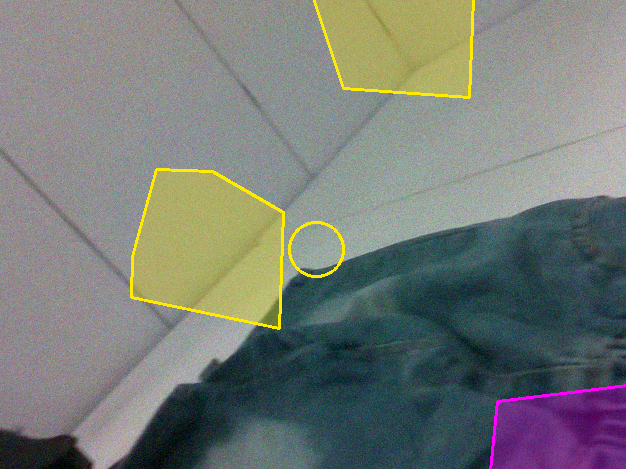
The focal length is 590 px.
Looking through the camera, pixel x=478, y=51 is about 109.1 centimetres away.
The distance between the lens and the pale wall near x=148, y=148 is 95.0 centimetres.
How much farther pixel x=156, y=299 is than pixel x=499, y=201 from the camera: 39.4 centimetres.
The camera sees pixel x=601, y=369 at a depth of 27.2 centimetres.
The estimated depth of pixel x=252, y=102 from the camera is 106.7 centimetres.
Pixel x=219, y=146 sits 102.1 centimetres from the camera.
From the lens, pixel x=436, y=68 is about 121.4 centimetres away.
